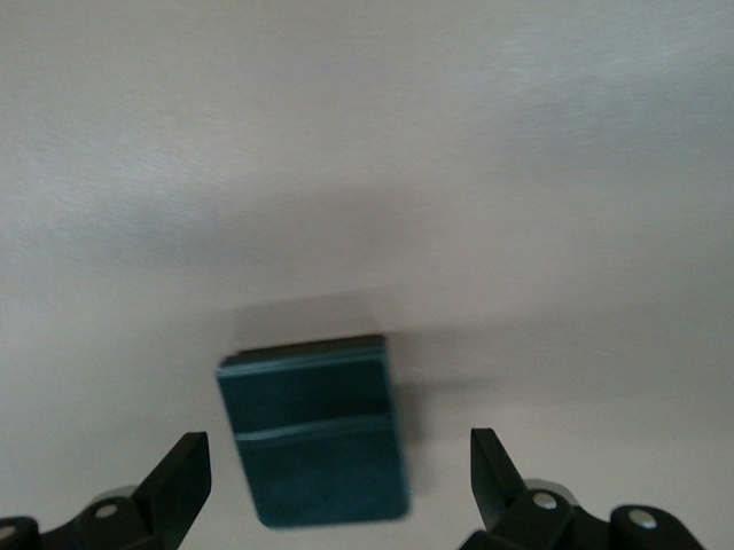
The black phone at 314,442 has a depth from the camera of 18 centimeters.
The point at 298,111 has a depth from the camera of 16 centimeters.
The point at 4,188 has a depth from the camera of 18 centimeters.
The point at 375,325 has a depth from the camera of 18 centimeters.
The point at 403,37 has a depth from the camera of 15 centimeters.
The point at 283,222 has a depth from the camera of 18 centimeters.
